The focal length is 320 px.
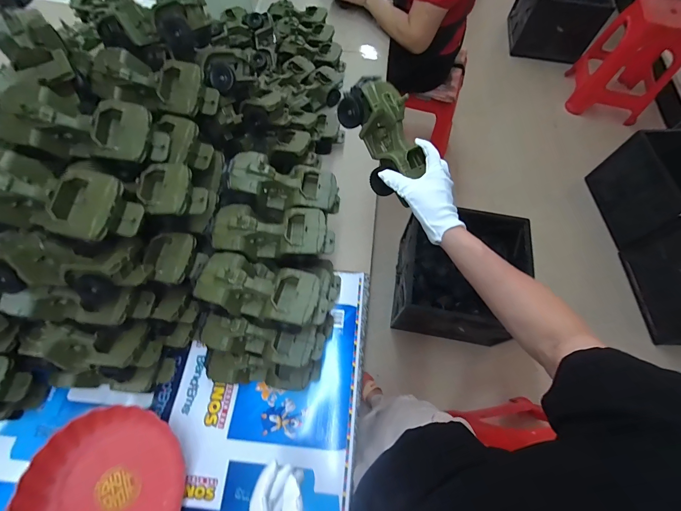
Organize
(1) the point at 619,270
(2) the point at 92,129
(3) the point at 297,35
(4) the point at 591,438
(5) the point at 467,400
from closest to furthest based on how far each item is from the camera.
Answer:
(4) the point at 591,438, (2) the point at 92,129, (3) the point at 297,35, (5) the point at 467,400, (1) the point at 619,270

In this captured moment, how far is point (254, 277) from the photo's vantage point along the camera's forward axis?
0.494 m

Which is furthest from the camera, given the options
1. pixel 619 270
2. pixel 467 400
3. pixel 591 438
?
pixel 619 270

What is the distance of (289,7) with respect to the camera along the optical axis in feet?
3.068

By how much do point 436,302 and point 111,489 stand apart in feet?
3.251

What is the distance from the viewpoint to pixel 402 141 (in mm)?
465

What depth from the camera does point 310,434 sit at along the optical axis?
54.6 cm

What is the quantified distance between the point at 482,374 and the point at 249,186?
43.86 inches

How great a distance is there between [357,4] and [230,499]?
1.297 m

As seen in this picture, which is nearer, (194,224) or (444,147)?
(194,224)

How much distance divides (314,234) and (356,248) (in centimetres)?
22.5

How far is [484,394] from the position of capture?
3.900 feet

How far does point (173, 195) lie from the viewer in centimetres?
43.1

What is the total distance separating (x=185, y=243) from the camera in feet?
1.572

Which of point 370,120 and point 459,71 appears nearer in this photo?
point 370,120

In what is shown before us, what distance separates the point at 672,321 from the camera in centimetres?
125.3

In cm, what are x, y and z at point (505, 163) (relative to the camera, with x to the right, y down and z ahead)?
(84.8, -47.5, 162.2)

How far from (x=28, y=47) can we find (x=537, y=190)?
1731mm

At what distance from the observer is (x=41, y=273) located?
1.340 ft

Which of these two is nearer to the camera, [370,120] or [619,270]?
[370,120]

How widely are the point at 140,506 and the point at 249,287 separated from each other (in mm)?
399

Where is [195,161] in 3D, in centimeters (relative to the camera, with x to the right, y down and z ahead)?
(-23.1, -15.0, 50.3)

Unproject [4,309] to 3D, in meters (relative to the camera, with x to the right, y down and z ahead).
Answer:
(-0.460, 0.073, 0.432)
